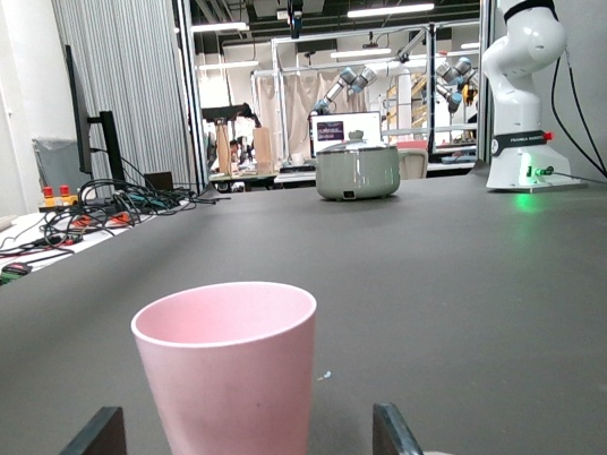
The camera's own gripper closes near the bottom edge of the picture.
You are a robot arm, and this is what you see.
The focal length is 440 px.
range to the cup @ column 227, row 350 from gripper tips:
3.9 centimetres
